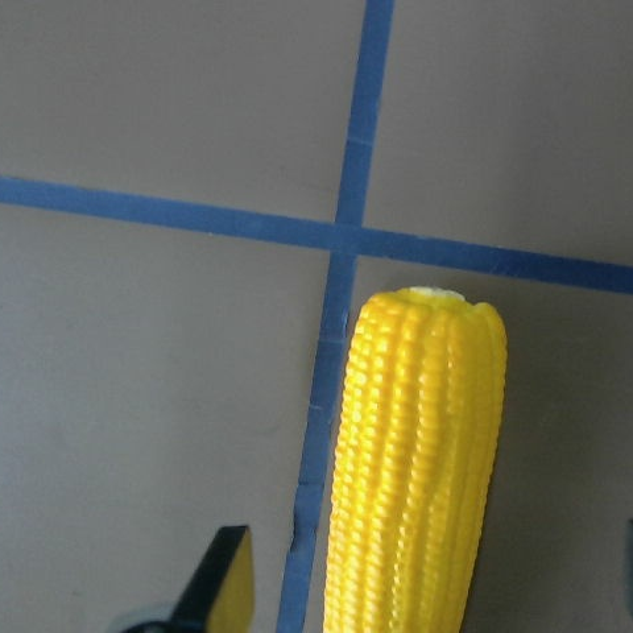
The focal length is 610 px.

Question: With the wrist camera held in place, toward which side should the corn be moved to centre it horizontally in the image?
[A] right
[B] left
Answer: B

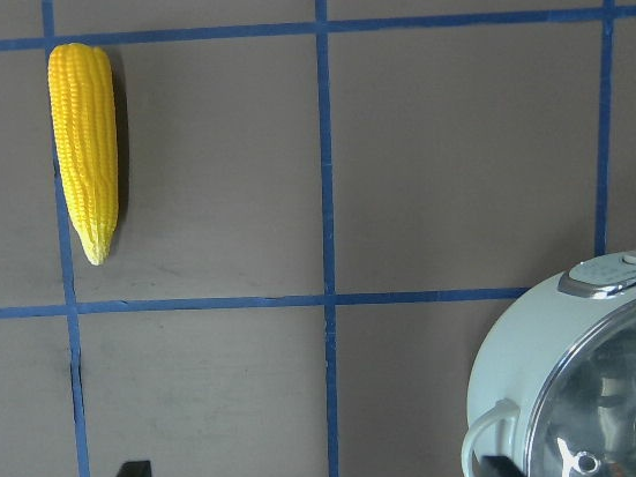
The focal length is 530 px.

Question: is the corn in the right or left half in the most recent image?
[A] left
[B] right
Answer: A

